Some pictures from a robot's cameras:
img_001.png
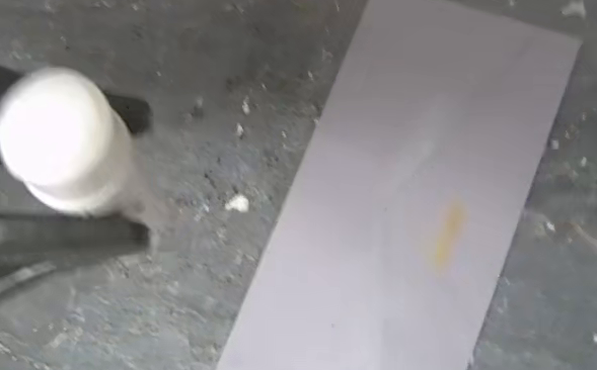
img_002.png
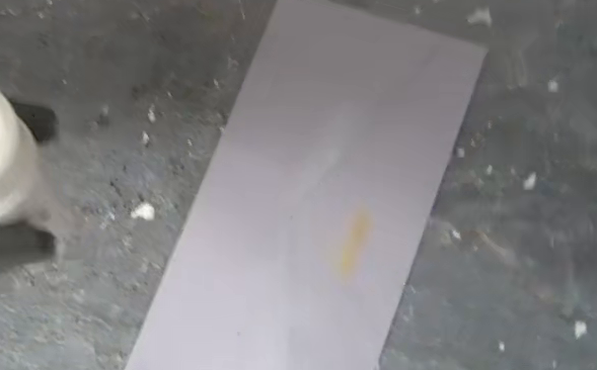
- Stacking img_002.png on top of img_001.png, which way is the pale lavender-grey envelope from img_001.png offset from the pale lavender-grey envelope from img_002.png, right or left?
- Right
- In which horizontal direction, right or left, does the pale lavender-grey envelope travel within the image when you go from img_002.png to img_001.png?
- Right
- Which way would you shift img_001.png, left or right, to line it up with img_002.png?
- Left
